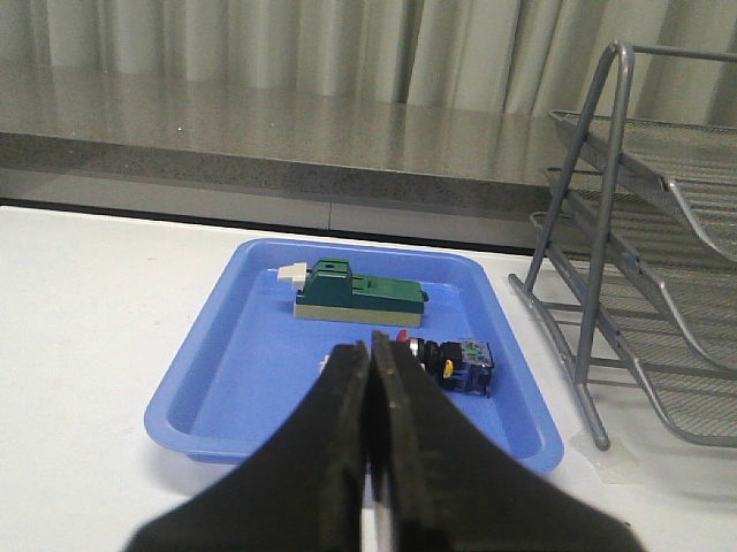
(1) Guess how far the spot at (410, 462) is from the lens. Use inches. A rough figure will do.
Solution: Depth: 3 inches.
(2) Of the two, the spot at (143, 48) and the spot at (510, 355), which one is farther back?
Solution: I think the spot at (143, 48).
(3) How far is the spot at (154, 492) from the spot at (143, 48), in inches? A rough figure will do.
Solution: I get 45 inches.
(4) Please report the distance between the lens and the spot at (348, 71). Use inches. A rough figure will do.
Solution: 50 inches or so.
